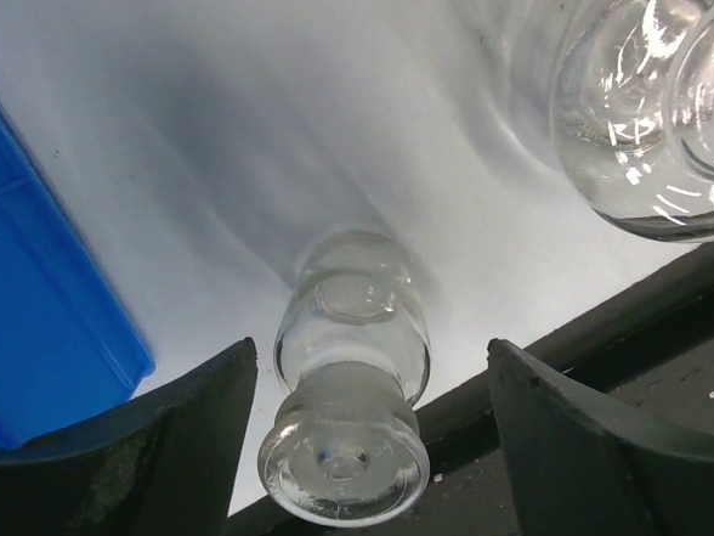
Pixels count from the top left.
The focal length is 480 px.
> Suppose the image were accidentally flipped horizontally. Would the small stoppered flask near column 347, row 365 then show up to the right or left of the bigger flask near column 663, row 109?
right
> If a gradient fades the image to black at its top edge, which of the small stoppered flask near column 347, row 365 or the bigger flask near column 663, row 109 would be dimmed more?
the bigger flask
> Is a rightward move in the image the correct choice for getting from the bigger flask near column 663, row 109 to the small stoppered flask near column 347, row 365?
no
